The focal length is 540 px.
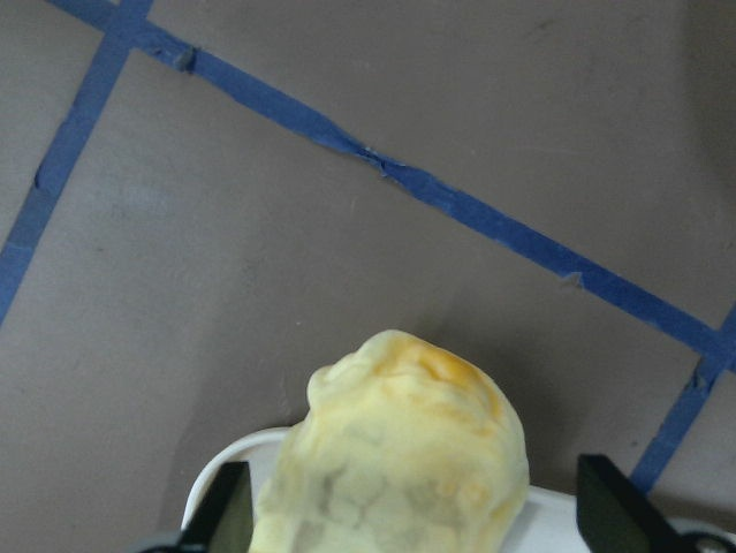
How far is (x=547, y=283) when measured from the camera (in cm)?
18.8

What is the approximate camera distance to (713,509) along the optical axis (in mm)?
198

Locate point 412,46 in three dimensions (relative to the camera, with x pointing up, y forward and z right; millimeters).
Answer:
(77, 178, 15)

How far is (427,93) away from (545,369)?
0.344 feet

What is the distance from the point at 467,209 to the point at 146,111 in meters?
0.113

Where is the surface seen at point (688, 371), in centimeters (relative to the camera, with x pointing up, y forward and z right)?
(-3.4, 19.2, 11.6)

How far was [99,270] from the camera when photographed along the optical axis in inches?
7.34

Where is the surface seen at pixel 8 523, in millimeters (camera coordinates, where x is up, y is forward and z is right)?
(-91, 197, -133)

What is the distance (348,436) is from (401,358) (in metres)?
0.025

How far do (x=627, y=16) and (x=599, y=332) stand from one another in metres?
0.108

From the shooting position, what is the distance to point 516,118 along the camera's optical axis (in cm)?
18.1

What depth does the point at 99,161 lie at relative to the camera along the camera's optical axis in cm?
18.2

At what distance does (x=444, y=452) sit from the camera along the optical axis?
13.7 cm

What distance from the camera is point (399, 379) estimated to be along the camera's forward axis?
0.140 metres

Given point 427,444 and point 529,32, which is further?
point 529,32

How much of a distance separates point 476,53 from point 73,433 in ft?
0.637

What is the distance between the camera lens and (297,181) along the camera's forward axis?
7.22 inches

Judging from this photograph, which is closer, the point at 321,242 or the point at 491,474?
the point at 491,474

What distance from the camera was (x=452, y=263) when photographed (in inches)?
7.36

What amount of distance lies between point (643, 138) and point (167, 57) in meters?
0.163
